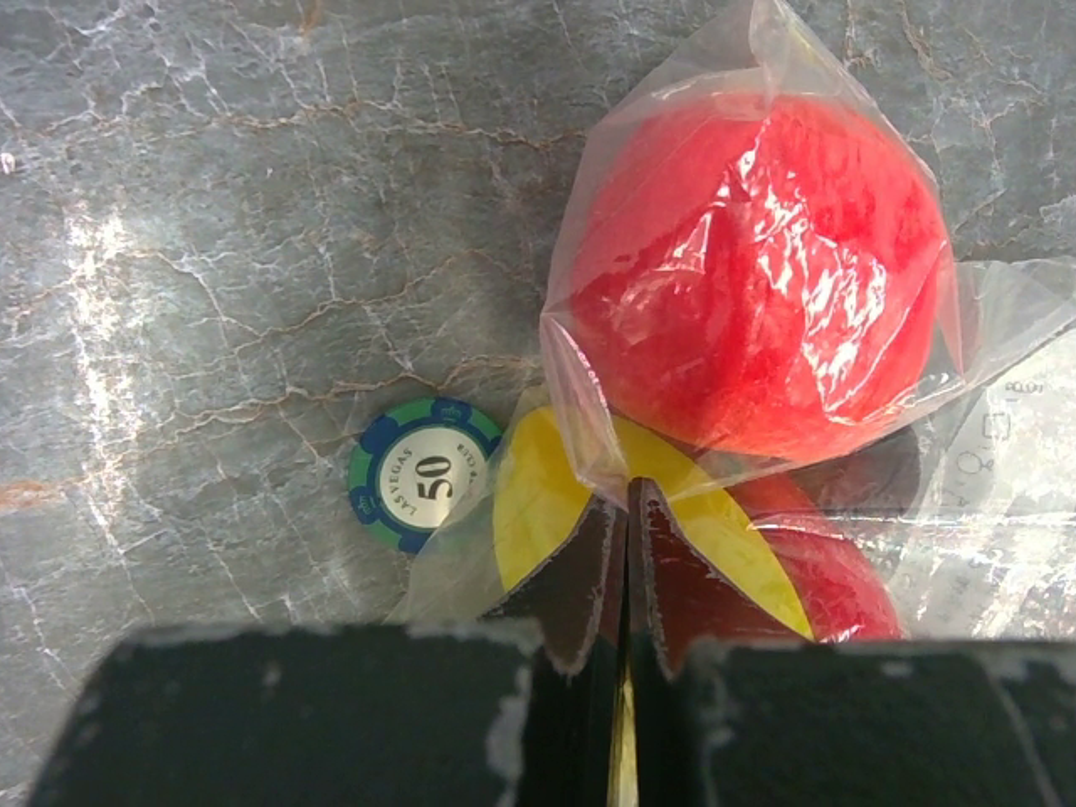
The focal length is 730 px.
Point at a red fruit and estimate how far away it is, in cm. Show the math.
Pixel: (762, 253)
Edges: (715, 447), (803, 96)
Size in pixels = √((803 − 715)² + (447 − 96)²) = 362 px
Real size ≈ 7.0 cm
Distance from the camera = focal length × real size ÷ size in pixels = 730 × 7.0 ÷ 362 = 14.1 cm
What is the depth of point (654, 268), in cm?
13.5
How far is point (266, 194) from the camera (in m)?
0.152
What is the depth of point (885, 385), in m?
0.146
